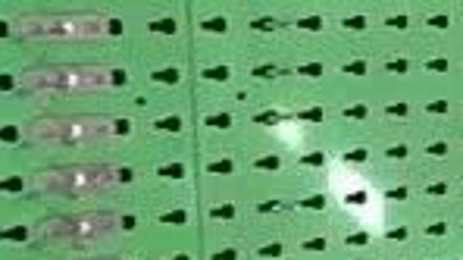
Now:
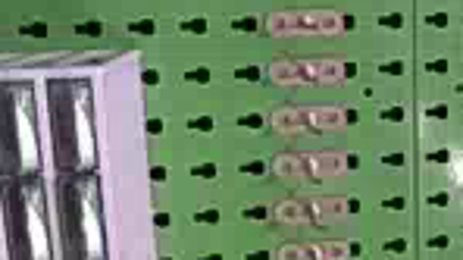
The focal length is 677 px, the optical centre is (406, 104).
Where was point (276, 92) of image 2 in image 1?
[34, 102]
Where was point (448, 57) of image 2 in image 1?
[228, 64]
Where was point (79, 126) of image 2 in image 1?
out of view
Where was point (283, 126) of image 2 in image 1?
[42, 139]
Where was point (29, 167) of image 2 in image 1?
out of view
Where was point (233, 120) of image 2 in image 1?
out of view
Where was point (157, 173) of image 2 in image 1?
out of view
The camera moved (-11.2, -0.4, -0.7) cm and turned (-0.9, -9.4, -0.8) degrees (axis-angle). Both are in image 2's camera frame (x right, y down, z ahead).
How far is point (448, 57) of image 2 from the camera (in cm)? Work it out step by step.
Same point in image 1: (228, 64)
Lens distortion: small
Without the rotation = (228, 64) rotated by (0.9, 9.4, 0.8) degrees = (343, 53)
Disparity in x = 343 − 448 = -105 px
Pixels from centre = 343 − 406 = -63 px
Depth = (focal length × move right − pixels from centre × move ahead) / disparity = (677 × (-11.2) − (-63) × (-0.7)) / (-105) = (-7582.4 − 44.1) / (-105) = -7626.5 / (-105) = 72.6 cm
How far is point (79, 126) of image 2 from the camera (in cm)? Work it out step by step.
Same point in image 1: out of view, so can't triangulate
Estimated depth ≈ 51.6 cm
